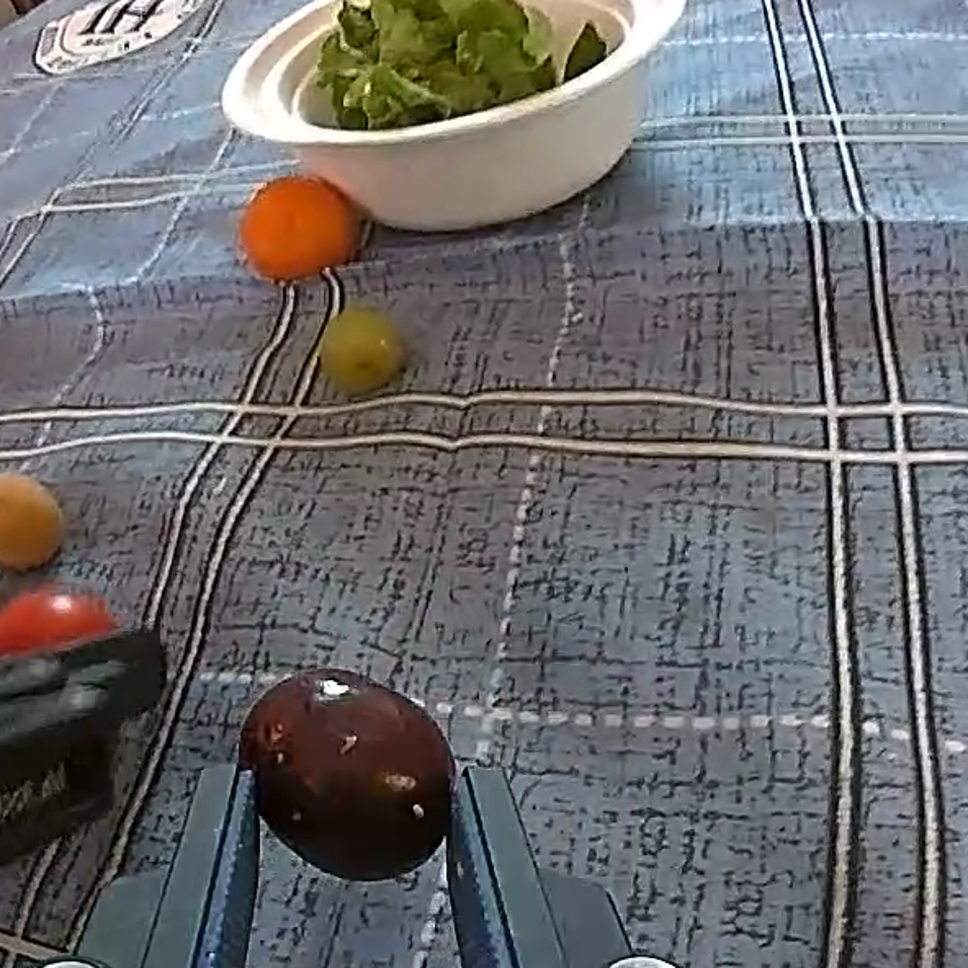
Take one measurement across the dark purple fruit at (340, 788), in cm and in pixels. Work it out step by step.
Actual size ≈ 2.5 cm
Edges: (304, 861), (390, 688)
Size in the image = √((390 − 304)² + (861 − 688)²) = 193 px
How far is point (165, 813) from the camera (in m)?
0.20
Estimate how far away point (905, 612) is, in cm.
17.5
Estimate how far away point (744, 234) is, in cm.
24.1
